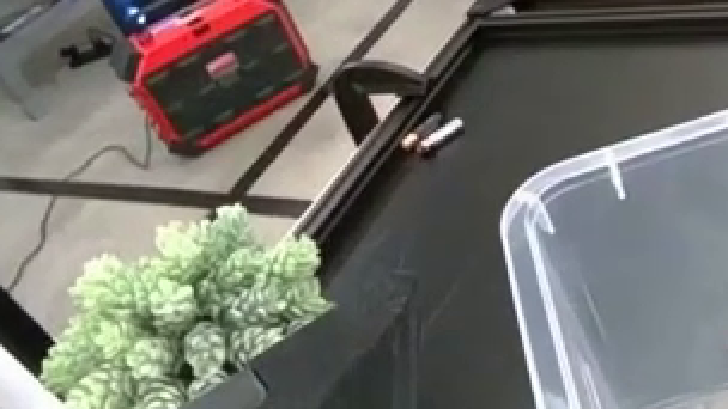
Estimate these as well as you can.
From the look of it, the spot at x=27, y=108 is 10.8 ft from the camera.
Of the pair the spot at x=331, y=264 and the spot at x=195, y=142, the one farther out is the spot at x=195, y=142.
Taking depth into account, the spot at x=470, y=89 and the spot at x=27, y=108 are 9.7 ft apart.
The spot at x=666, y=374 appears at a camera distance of 1.2 ft.
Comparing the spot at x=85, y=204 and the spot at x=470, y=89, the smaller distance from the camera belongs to the spot at x=470, y=89.
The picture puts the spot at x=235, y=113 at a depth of 8.5 ft.
